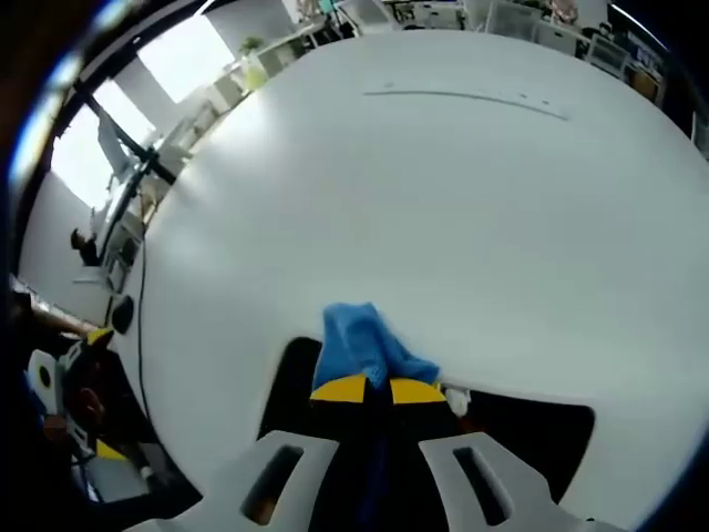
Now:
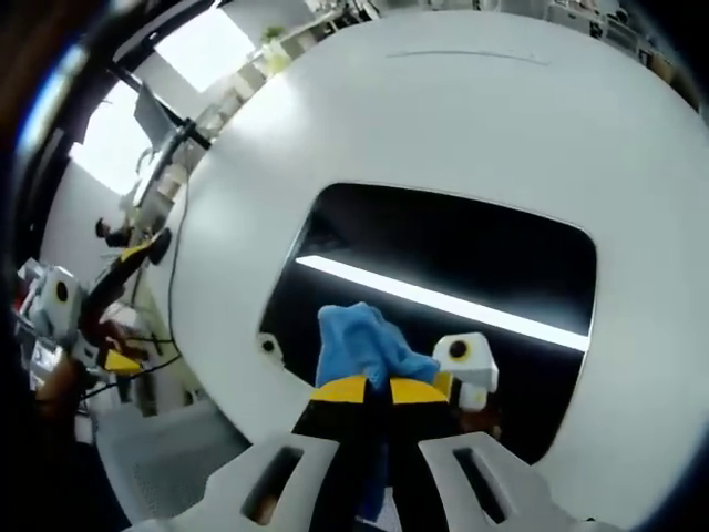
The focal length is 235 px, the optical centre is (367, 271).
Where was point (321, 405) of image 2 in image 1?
on the gripper
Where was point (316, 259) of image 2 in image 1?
hidden
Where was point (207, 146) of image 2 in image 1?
[172, 181]
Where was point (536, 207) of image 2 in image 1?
[544, 388]
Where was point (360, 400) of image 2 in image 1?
on the gripper
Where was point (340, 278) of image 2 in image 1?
hidden
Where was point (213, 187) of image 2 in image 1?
[167, 262]
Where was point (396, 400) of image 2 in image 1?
on the gripper
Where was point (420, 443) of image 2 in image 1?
on the gripper
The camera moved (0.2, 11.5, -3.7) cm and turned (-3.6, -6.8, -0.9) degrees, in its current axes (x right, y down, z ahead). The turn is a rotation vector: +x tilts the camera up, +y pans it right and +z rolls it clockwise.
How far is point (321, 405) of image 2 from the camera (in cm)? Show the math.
Match in image 1: it moves with the camera, so can't triangulate
Depth by eye ≈ 8.1 cm
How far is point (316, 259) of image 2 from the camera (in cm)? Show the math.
Match in image 1: hidden, so can't triangulate
Depth by eye ≈ 18.0 cm
